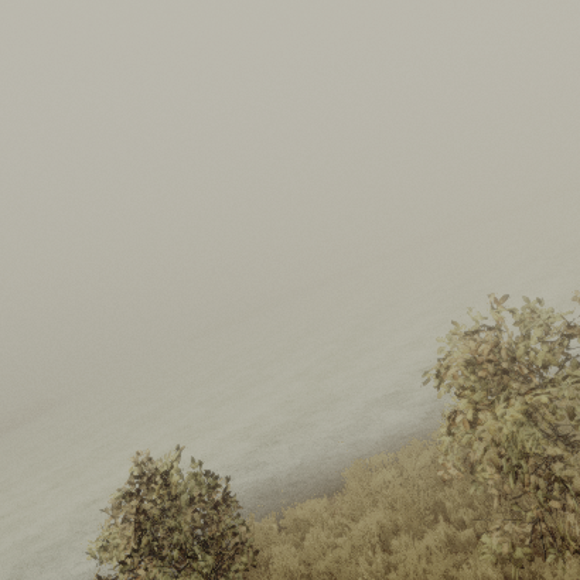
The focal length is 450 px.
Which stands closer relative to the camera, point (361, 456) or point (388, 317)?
point (361, 456)

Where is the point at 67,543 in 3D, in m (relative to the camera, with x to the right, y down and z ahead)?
(-6.08, 6.88, 12.23)

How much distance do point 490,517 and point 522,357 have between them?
7.02 ft

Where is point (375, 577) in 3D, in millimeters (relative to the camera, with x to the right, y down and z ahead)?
(1127, 3922, 6617)

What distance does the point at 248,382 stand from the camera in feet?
80.8

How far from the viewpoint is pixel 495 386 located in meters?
6.20

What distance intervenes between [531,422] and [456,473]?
2.04m

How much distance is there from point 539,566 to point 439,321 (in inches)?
633

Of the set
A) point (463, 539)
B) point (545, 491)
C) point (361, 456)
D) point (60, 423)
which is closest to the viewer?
point (545, 491)

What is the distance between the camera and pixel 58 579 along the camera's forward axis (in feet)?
34.0

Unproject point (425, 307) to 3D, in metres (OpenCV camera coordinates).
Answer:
(7.51, 0.96, 26.61)

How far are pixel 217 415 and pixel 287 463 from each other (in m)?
9.00

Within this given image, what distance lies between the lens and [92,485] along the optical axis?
1674cm

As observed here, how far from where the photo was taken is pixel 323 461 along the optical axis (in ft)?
36.4

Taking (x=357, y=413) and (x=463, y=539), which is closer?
(x=463, y=539)

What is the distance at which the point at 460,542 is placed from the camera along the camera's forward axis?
6701 mm

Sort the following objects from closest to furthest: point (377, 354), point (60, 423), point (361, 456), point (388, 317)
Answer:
1. point (361, 456)
2. point (377, 354)
3. point (388, 317)
4. point (60, 423)

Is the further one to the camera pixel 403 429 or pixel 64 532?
pixel 64 532

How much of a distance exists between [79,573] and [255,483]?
4360 mm
